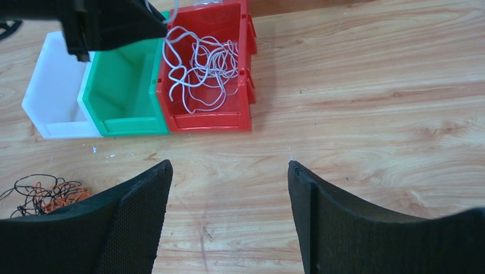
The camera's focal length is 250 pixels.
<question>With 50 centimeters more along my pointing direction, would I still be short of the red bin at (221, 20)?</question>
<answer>no</answer>
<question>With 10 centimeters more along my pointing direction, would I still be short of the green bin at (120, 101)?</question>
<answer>yes</answer>
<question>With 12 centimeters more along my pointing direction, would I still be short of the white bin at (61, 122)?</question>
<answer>yes</answer>
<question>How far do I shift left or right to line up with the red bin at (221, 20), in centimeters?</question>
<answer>left by 2.3 centimeters</answer>
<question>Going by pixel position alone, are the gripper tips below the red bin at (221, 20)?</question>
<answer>yes</answer>
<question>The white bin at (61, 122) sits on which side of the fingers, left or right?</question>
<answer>left</answer>
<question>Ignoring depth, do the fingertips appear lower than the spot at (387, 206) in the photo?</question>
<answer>no</answer>
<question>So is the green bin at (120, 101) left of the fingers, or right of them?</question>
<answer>left</answer>
